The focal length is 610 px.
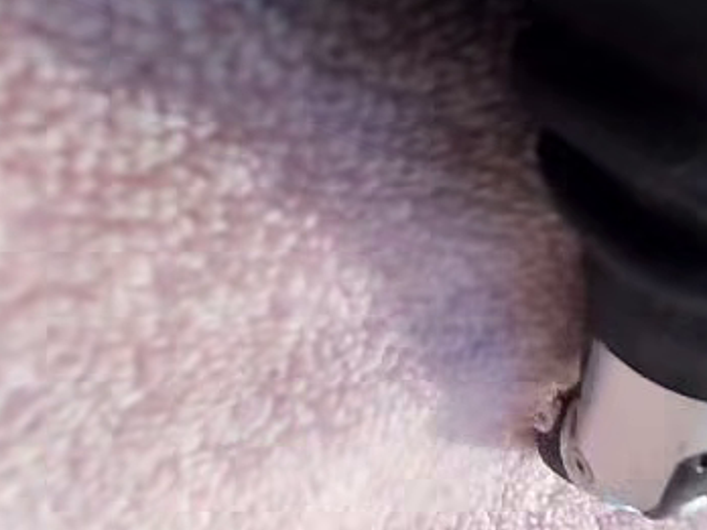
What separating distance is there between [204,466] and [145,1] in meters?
0.063

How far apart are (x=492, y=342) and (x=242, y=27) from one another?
0.058 metres

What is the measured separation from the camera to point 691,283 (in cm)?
6.5

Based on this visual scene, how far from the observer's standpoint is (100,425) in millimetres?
83

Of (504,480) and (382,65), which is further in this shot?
(504,480)

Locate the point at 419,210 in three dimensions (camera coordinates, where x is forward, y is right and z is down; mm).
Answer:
(83, 9, -7)

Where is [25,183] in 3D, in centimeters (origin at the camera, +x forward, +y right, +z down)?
(9.1, -4.4, -1.1)

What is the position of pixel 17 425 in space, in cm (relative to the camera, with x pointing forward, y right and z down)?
(8.0, -3.9, 1.9)

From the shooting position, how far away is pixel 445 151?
82mm

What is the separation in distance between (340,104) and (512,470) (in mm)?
68

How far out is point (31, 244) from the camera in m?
0.094

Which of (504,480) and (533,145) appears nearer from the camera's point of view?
(533,145)

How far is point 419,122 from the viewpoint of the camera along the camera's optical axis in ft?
0.267

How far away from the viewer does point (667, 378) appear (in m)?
0.078

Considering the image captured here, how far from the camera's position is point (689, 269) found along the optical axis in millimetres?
65

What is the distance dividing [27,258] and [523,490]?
0.085 meters

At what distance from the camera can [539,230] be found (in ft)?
0.276

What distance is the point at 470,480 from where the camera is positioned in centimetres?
10.2

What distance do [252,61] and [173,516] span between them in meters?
0.062
